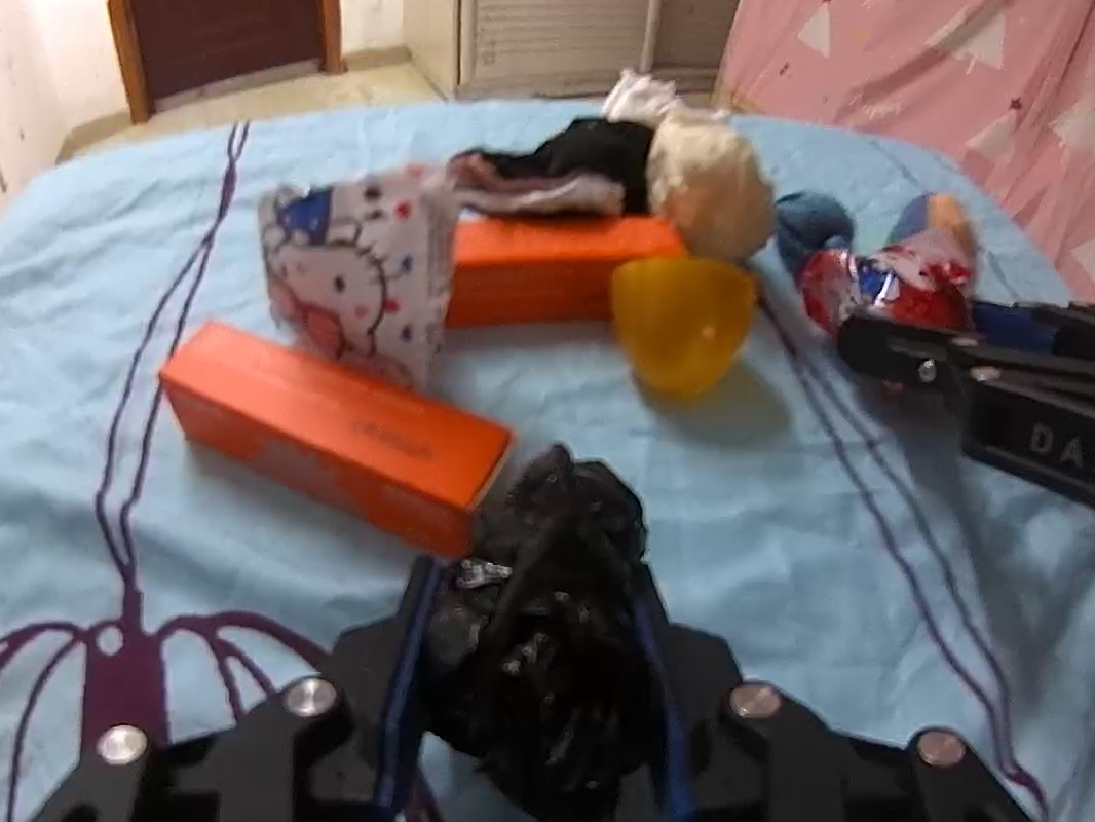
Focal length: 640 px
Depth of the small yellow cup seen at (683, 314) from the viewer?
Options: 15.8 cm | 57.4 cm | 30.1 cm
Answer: 15.8 cm
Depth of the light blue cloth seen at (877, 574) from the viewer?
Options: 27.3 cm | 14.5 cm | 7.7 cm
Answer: 14.5 cm
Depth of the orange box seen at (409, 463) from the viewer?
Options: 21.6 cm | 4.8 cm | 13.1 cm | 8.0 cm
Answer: 13.1 cm
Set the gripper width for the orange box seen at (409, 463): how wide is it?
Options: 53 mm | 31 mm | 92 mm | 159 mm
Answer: 31 mm
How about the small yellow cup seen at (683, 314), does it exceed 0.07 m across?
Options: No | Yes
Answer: No
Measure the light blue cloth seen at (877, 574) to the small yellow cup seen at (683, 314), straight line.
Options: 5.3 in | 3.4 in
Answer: 3.4 in
